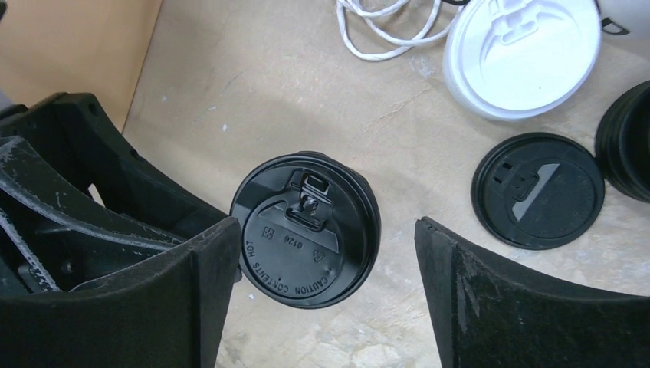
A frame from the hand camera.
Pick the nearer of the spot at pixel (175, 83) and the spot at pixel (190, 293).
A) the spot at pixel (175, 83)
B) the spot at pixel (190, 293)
B) the spot at pixel (190, 293)
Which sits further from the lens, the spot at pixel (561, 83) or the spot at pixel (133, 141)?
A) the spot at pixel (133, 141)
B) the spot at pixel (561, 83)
A) the spot at pixel (133, 141)
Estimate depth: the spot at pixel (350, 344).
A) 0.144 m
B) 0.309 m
B) 0.309 m
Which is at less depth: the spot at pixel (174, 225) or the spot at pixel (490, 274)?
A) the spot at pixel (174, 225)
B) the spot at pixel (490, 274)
B) the spot at pixel (490, 274)
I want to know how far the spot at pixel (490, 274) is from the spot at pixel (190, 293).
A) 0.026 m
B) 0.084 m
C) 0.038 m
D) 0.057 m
B) 0.084 m
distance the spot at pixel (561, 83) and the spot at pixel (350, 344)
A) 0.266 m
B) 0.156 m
A) 0.266 m
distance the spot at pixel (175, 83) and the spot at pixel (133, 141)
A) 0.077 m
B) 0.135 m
A) 0.077 m
